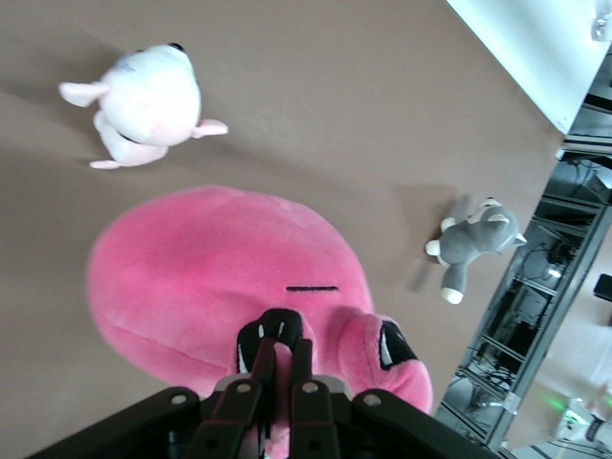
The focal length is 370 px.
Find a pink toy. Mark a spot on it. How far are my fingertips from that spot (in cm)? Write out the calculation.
Where the fingertips would meet: at (285, 373), depth ≈ 16.4 cm
Pink toy: at (189, 272), depth ≈ 19.5 cm
Forward = object depth − fingertip depth = 19.5 − 16.4 = 3.1 cm
Right of the fingertips ≈ -5.2 cm
Down from the fingertips ≈ -4.2 cm
Distance = √(forward² + right² + down²) = √(3.1² + (-5.2)² + (-4.2)²) = 7.4 cm
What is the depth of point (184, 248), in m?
0.203
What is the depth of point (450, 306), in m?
1.087
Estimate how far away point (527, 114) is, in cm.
100.6
